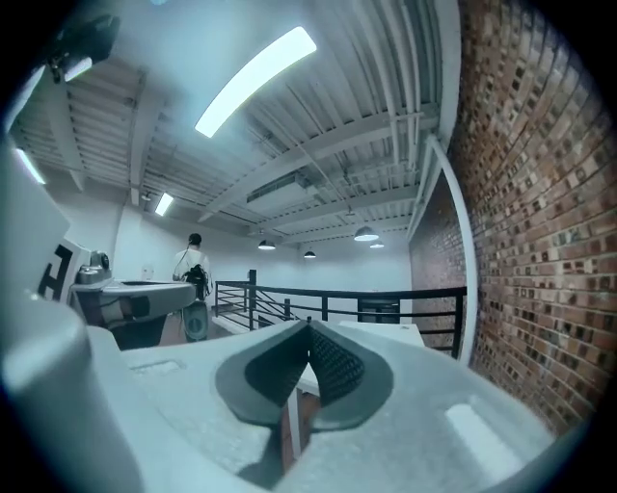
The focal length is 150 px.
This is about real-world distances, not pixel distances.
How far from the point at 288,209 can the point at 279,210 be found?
0.962 feet

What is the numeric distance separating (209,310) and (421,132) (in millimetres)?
5930

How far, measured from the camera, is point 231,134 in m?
1.597

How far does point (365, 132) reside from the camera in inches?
54.28

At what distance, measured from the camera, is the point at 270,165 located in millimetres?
2161

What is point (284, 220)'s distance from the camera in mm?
4433

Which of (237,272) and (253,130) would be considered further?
(237,272)

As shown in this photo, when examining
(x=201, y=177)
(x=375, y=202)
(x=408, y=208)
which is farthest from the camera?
(x=408, y=208)

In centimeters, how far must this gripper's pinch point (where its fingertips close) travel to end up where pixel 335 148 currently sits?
204.3

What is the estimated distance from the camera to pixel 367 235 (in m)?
2.781

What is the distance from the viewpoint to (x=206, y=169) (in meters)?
2.225

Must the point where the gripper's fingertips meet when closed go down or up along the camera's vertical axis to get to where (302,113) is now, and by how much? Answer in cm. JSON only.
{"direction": "up", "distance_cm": 169.9}

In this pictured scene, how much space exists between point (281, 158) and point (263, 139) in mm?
399

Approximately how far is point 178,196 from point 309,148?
3.583 meters

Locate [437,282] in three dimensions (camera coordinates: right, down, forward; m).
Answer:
(2.367, 0.657, 2.157)

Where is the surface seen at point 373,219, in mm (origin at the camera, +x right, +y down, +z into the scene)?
(2314, -1020, 4969)

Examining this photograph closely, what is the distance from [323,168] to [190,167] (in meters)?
2.490

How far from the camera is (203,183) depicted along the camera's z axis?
2618 mm

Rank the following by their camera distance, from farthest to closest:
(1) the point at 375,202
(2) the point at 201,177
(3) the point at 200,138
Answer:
(1) the point at 375,202 → (2) the point at 201,177 → (3) the point at 200,138

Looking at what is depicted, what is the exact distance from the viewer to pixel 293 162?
1.885 metres

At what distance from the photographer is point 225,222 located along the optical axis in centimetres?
461.8

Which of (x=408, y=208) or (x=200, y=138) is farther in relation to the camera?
(x=408, y=208)

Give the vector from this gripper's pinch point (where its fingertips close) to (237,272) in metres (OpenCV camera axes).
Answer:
(-2.559, 0.870, 4.763)

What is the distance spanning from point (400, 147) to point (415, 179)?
1.173m

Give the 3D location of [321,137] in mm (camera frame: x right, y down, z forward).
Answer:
(163, -1496, 1702)

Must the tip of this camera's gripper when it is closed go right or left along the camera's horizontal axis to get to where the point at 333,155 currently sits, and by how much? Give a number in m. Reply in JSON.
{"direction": "right", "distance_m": 0.393}

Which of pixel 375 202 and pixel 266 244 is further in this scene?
pixel 266 244
